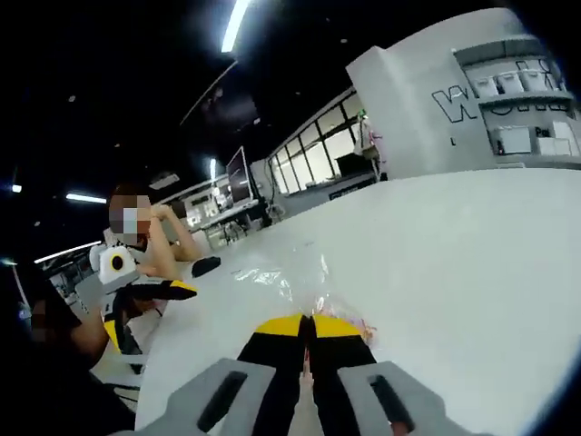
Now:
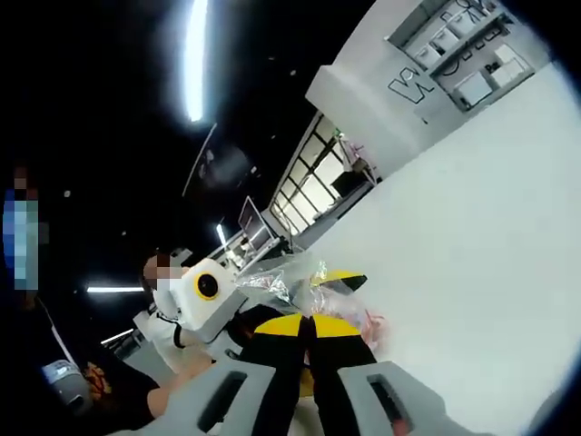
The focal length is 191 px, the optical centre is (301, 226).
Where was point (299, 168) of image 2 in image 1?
[311, 131]
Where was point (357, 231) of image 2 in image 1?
[338, 230]
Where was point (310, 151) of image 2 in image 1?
[328, 120]
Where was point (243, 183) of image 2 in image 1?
[242, 131]
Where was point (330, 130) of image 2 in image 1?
[357, 108]
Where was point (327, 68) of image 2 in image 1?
[379, 50]
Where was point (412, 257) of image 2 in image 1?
[378, 327]
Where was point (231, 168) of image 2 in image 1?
[236, 112]
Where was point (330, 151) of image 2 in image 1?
[348, 128]
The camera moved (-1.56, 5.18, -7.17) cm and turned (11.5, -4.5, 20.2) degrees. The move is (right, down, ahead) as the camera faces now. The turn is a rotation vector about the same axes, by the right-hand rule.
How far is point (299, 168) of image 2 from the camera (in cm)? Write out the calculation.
Same point in image 1: (311, 131)
Lens distortion: too large to triangulate
Estimated depth ≈ 494.4 cm
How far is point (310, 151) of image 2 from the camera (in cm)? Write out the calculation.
Same point in image 1: (328, 120)
Lens distortion: too large to triangulate
Estimated depth ≈ 437.1 cm
